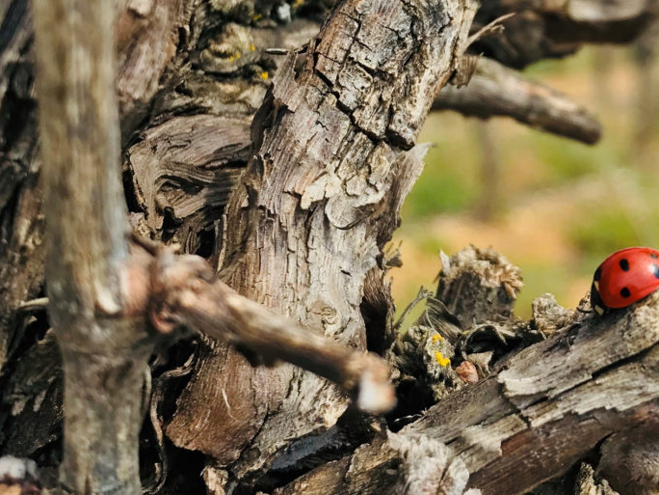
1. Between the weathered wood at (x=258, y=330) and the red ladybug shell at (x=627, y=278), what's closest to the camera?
weathered wood
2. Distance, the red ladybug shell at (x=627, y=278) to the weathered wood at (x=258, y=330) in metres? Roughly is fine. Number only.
0.03
